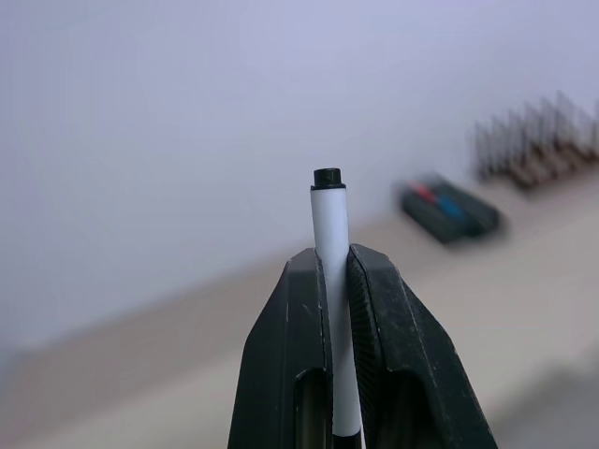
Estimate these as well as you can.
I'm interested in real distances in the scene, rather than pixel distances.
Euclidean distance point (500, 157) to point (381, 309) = 78.4 cm
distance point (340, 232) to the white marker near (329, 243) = 0.4 cm
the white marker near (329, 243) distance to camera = 9.4 cm
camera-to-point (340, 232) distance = 9.4 cm
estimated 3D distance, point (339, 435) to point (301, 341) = 4.8 cm
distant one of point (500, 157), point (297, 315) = point (500, 157)
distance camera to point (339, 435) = 9.4 cm
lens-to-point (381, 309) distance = 6.9 cm
